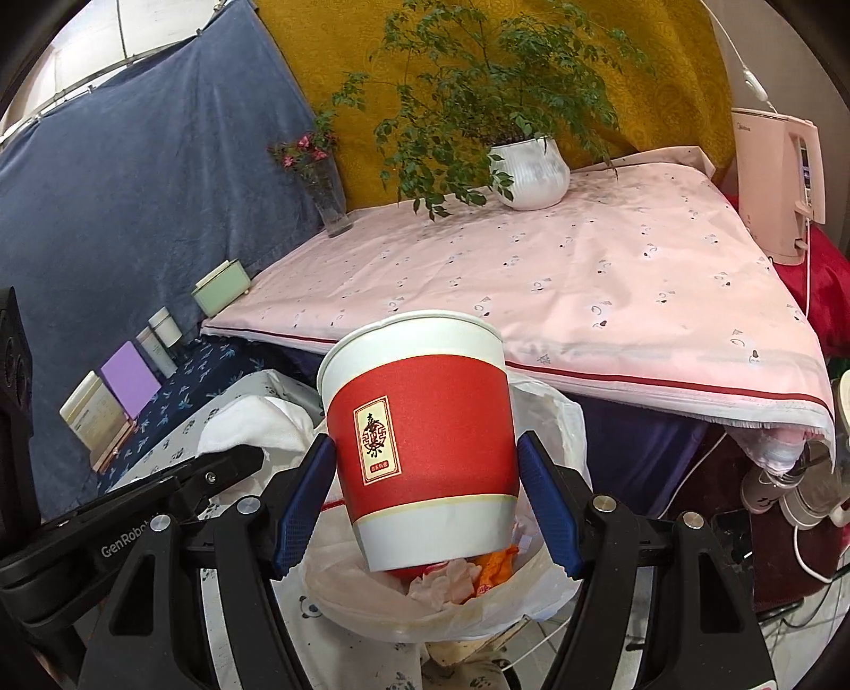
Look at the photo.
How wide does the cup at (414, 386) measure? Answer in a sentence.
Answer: The cup at (414, 386) measures 63 millimetres across.
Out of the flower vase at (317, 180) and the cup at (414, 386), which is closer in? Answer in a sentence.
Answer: Of the flower vase at (317, 180) and the cup at (414, 386), the lower depth value goes to the cup.
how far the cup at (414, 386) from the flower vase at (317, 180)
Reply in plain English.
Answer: Straight-line distance, the cup at (414, 386) to the flower vase at (317, 180): 1128 millimetres.
